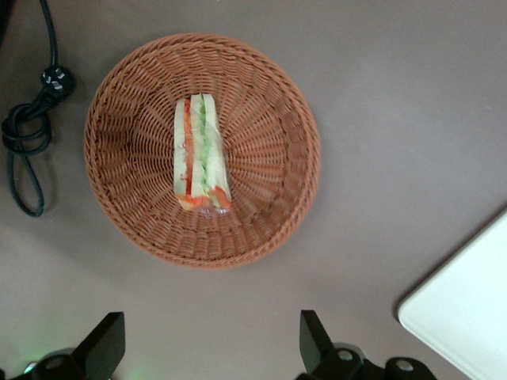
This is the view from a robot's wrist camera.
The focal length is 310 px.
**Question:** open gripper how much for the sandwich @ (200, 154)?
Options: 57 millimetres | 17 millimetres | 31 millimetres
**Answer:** 57 millimetres

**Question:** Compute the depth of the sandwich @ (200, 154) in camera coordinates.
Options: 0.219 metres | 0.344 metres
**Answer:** 0.344 metres

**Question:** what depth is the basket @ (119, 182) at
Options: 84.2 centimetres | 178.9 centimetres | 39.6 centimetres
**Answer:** 39.6 centimetres

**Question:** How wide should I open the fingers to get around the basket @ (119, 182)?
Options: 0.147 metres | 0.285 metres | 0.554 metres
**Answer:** 0.285 metres

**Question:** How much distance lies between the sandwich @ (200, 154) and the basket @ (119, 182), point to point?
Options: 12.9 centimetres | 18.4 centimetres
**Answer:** 12.9 centimetres

